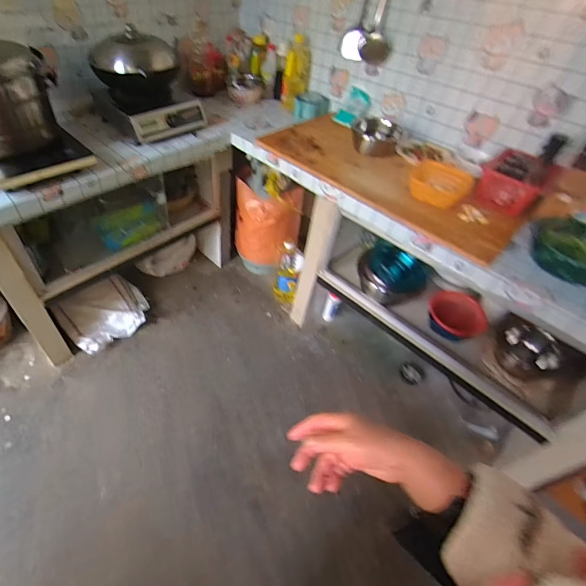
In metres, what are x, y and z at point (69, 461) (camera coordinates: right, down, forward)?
(-0.802, 0.596, 1.228)

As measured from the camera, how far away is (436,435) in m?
1.527

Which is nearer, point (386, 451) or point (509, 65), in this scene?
point (386, 451)

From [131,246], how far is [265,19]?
127.5 centimetres

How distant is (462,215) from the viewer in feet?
3.519

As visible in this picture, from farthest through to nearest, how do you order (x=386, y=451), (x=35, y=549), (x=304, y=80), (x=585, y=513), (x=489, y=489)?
1. (x=304, y=80)
2. (x=585, y=513)
3. (x=35, y=549)
4. (x=386, y=451)
5. (x=489, y=489)

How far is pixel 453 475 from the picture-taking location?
39.7cm

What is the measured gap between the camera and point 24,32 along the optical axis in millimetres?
1041

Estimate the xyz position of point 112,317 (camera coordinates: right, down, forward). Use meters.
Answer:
(-0.841, 0.109, 1.547)

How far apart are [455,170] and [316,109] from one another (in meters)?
0.709

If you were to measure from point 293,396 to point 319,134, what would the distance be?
1.086 m

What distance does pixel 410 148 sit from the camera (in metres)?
1.285

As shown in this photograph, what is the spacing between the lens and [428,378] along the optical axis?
168.0cm

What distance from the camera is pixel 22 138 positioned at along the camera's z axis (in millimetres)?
920

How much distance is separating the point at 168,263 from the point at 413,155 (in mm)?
1283

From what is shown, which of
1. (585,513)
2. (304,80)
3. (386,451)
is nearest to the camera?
(386,451)

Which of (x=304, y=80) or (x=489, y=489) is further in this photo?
(x=304, y=80)

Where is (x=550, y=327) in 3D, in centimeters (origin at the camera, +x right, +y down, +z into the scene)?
(63.7, 7.7, 95.2)

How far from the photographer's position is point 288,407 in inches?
58.87

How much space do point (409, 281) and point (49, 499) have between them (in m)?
1.494

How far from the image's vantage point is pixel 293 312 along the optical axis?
68.79 inches

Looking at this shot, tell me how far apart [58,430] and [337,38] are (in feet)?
6.241

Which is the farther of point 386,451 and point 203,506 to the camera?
point 203,506
